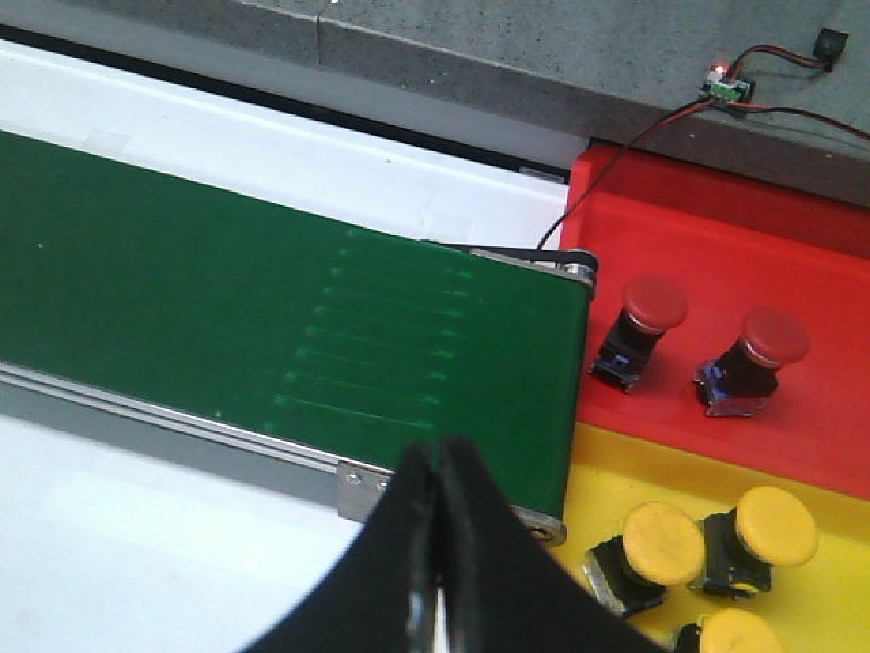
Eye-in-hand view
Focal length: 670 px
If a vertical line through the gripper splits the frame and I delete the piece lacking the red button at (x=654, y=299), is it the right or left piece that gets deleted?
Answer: Left
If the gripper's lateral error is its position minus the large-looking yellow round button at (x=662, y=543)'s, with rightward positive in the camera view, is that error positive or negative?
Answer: Negative
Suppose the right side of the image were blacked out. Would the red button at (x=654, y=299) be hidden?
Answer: Yes
